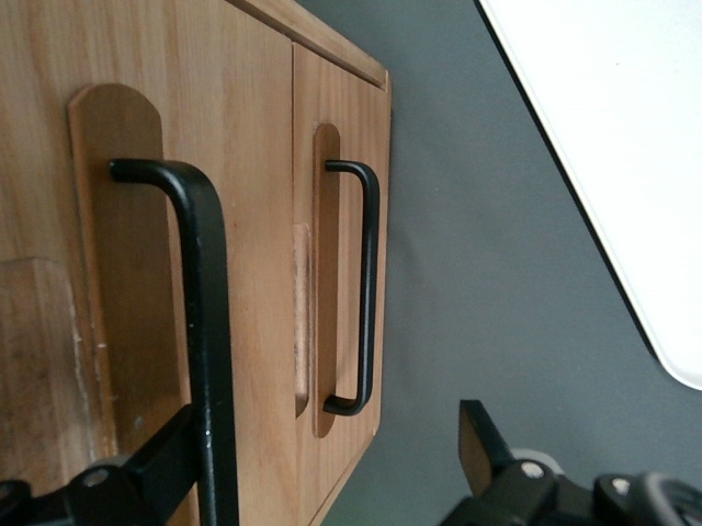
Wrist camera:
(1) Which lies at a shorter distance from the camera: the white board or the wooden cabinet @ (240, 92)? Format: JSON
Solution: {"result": "wooden cabinet"}
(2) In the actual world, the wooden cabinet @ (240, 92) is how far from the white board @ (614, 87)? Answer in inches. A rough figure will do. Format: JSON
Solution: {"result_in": 11}
